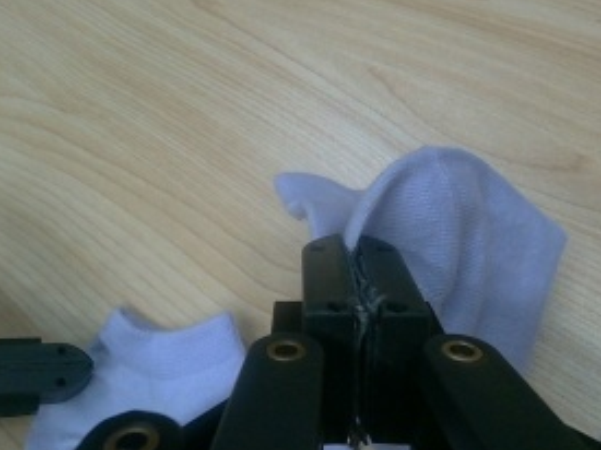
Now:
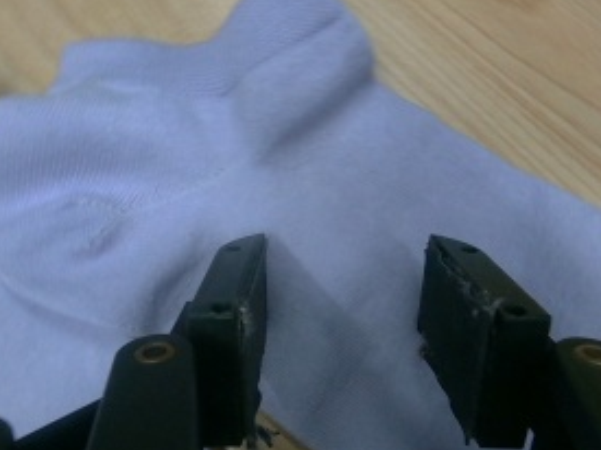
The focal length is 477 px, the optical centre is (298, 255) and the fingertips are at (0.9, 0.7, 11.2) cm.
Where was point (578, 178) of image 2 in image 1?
out of view
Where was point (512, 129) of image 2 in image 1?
[596, 258]
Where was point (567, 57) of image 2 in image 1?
out of view
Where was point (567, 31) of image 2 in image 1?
out of view
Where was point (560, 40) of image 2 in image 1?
out of view
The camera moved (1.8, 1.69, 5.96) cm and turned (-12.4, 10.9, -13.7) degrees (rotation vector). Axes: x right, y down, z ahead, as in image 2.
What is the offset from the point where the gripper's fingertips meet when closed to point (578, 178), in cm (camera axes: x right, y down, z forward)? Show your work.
Match in image 1: out of view, so can't triangulate
Estimated depth ≈ 11.8 cm
Right of the camera = (x - centre x) × depth / focal length = (578 - 298) × 11.8 / 477 = 6.9 cm
Down from the camera = (y - centre y) × depth / focal length = (178 - 255) × 11.8 / 477 = -1.9 cm
From the fingertips = (right, down, depth) - fingertips = (6.9, -1.9, 11.8) - (0.9, 0.7, 11.2) = (6.0, -2.6, 0.6) cm
Is that point where the fingertips would close? no
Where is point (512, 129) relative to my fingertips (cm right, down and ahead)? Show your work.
Match in image 1: (596, 258)
Lens distortion: small
With the camera's turn undone = (596, 258) rotated by (12.4, -10.9, 13.7) degrees = (488, 214)
Shift in y = 214 - 129 = 85 px
Pixels from centre = 214 - 255 = -41 px
Depth = (focal length × move down - pixels from centre × move ahead) / shift = (477 × 1.69 - (-41) × 5.96) / 85 = (806.13 - (-244.36)) / 85 = 1050.49 / 85 = 12.4 cm
Right of the camera = (x - centre x) × depth / focal length = (512 - 298) × 12.4 / 477 = 5.6 cm
Down from the camera = (y - centre y) × depth / focal length = (129 - 255) × 12.4 / 477 = -3.3 cm
From the fingertips = (right, down, depth) - fingertips = (5.6, -3.3, 12.4) - (0.9, 0.7, 11.2) = (4.7, -4.0, 1.2) cm
Is that point where the fingertips would close? no
